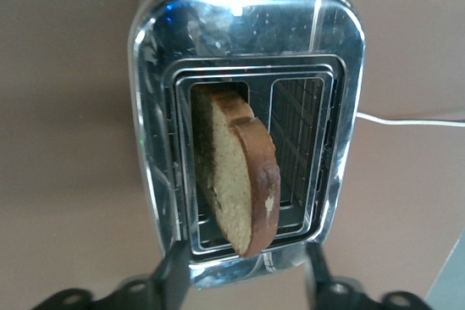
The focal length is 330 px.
which one closer to gripper, the toaster at (244, 28) or the bread at (240, 180)?
Comparing distances from the fingertips to the toaster at (244, 28) and to the bread at (240, 180), the shorter one belongs to the bread.
